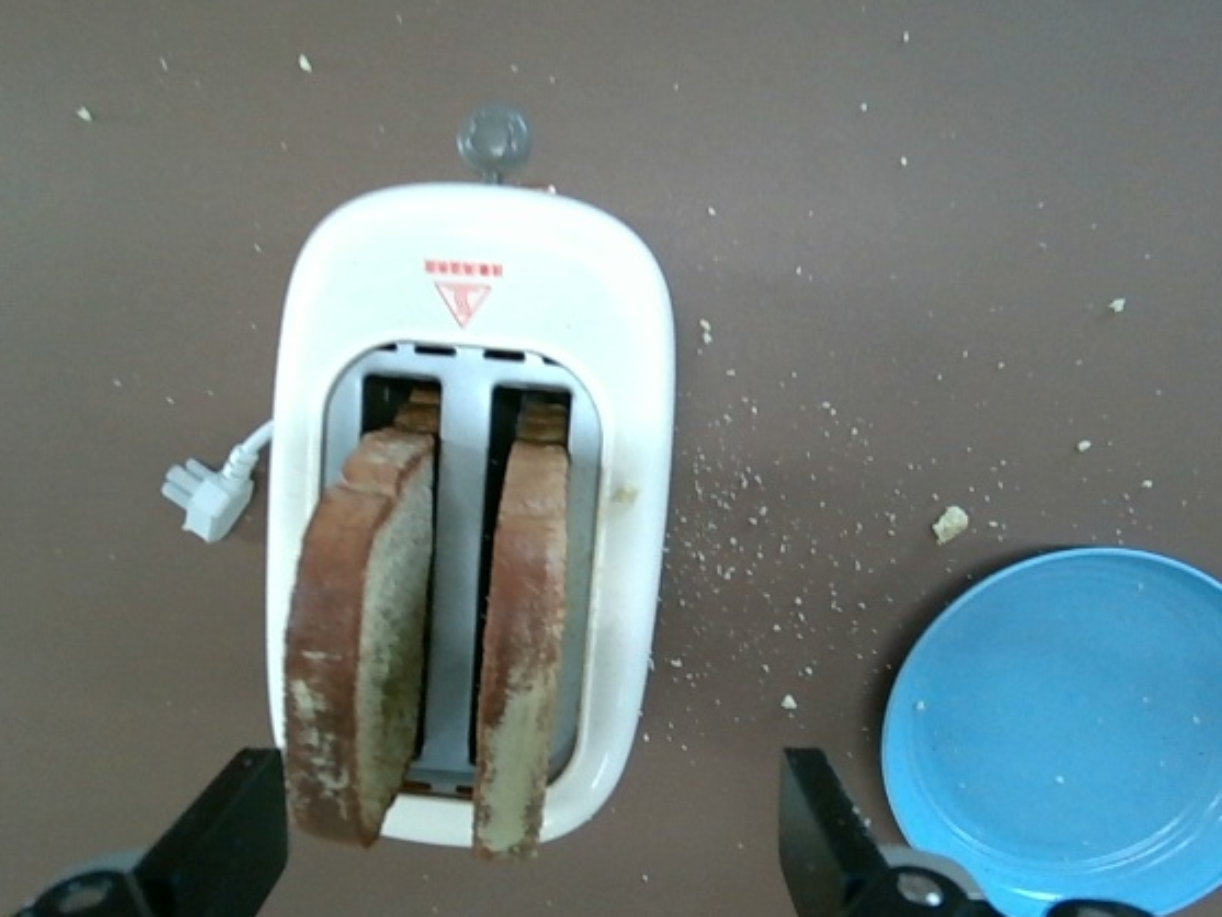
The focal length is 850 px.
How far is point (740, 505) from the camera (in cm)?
42.9
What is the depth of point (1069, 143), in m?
0.40
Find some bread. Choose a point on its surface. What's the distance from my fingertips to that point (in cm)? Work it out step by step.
Where the fingertips would meet: at (535, 767), depth ≈ 16.4 cm
Bread: at (354, 646), depth ≈ 20.4 cm
Ahead = object depth - fingertip depth = 20.4 - 16.4 = 4.0 cm
Right of the fingertips ≈ -4.6 cm
Down from the fingertips ≈ -1.4 cm
Total distance = sqrt(ahead^2 + right^2 + down^2) = sqrt(4.0^2 + (-4.6)^2 + (-1.4)^2) = 6.3 cm
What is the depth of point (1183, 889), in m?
0.42
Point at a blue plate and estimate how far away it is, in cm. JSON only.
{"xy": [1087, 720], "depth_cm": 42.8}
